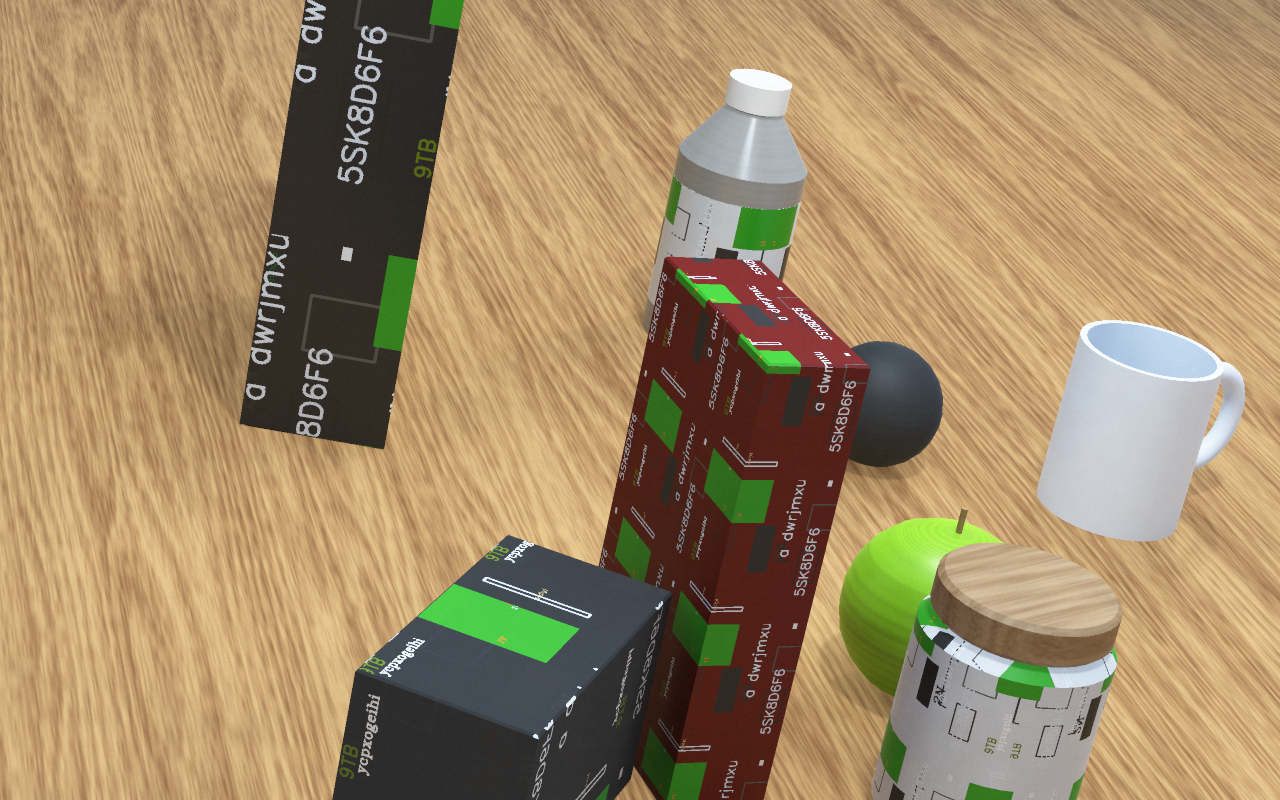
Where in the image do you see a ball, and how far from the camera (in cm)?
(895,405), 126.3 cm

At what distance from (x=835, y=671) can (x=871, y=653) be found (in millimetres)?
40

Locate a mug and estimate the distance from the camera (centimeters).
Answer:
(1135, 429), 125.6 centimeters

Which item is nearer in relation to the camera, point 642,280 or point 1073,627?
point 1073,627

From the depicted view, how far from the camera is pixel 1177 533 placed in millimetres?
1295

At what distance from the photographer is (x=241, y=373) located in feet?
4.11

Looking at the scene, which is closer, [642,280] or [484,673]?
[484,673]

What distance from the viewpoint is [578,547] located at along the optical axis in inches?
45.74

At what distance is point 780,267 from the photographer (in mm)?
1375

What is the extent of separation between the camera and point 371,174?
1161 millimetres

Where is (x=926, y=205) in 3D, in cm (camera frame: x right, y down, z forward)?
(16.6, -11.3, 166.1)

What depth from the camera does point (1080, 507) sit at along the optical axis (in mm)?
1277

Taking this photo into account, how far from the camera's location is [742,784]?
993 mm

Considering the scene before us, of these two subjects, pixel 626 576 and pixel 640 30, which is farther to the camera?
pixel 640 30

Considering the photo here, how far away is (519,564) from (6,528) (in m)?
0.23

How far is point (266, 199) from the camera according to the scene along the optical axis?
1457 millimetres

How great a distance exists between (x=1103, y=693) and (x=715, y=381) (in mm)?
172

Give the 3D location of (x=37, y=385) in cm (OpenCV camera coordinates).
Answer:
(-25.3, -0.6, 120.1)

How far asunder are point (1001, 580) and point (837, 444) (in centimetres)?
8.4
